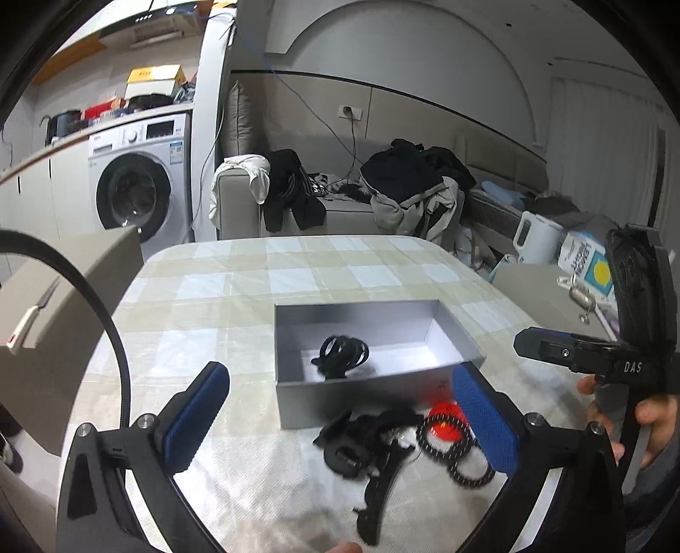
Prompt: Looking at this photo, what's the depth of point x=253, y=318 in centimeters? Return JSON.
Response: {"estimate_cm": 32}

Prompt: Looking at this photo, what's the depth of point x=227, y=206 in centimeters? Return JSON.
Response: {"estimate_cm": 99}

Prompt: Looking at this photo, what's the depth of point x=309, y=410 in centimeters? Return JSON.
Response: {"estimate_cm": 18}

